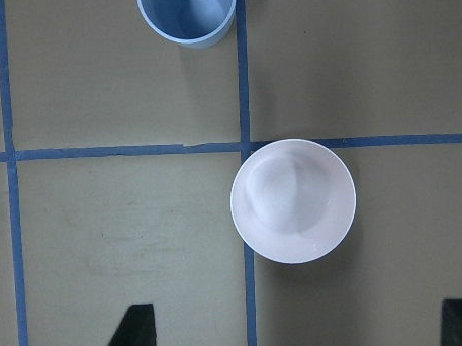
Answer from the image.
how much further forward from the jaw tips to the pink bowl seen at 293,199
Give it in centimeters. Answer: 32.3
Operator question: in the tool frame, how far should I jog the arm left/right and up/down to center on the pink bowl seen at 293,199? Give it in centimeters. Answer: 2.1 to the right / 3.7 down
